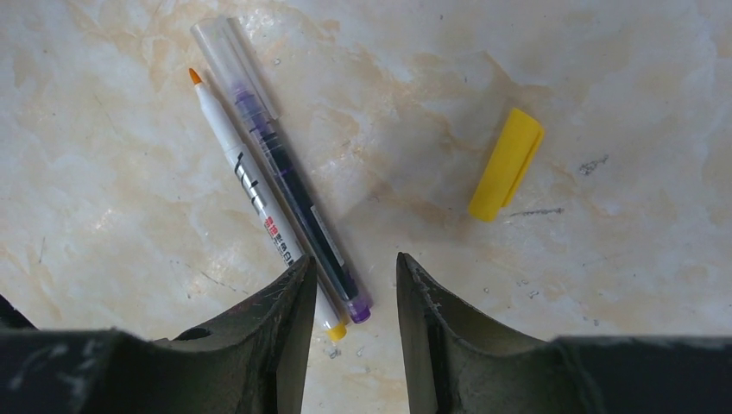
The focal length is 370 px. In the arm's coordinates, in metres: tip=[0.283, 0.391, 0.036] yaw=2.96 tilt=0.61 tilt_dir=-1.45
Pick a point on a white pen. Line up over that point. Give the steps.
White pen: at (250, 185)
Spot straight below the gripper: (365, 243)
Gap right in the picture ≈ -0.048 m
Gap up in the picture ≈ 0.026 m
Picture right, in the arm's axes = (cos(yaw), sin(yaw)) = (cos(2.96), sin(2.96)) = (-0.984, 0.181)
Picture up, in the arm's axes = (-sin(yaw), cos(yaw)) = (-0.181, -0.984)
Move = gap right · picture right + gap up · picture up = -0.048 · (-0.984, 0.181) + 0.026 · (-0.181, -0.984) = (0.043, -0.034) m
Target = tip + move = (0.283, 0.391) + (0.043, -0.034) = (0.326, 0.357) m
Distance to move = √(0.043² + (-0.034)²) = 0.055 m
Already lined up (within 0.02 m)? 0.055 ≥ 0.02, so no
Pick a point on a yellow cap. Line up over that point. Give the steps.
Yellow cap: at (507, 164)
Spot straight below the gripper: (365, 243)
Gap right in the picture ≈ 0.055 m
Gap up in the picture ≈ 0.041 m
Picture right, in the arm's axes = (cos(yaw), sin(yaw)) = (cos(2.96), sin(2.96)) = (-0.984, 0.181)
Picture up, in the arm's axes = (-sin(yaw), cos(yaw)) = (-0.181, -0.984)
Move = gap right · picture right + gap up · picture up = 0.055 · (-0.984, 0.181) + 0.041 · (-0.181, -0.984) = (-0.062, -0.030) m
Target = tip + move = (0.283, 0.391) + (-0.062, -0.030) = (0.221, 0.361) m
Distance to move = √((-0.062)² + (-0.030)²) = 0.069 m
Already lined up (within 0.02 m)? 0.069 ≥ 0.02, so no
